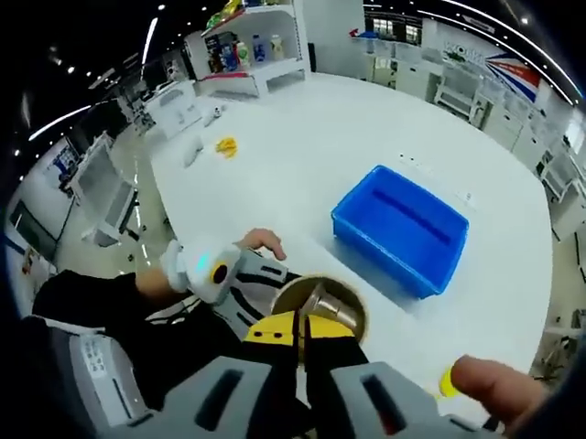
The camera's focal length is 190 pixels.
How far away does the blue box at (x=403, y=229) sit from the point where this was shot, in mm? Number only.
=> 362
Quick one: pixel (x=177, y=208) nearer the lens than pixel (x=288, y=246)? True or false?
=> False.
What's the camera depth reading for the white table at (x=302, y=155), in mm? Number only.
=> 526
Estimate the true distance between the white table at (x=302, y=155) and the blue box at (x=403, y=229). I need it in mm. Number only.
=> 333
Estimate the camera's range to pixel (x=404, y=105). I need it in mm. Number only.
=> 683
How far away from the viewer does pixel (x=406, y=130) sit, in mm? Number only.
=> 562
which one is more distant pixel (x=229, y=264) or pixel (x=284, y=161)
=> pixel (x=284, y=161)
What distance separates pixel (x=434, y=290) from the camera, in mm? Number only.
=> 223
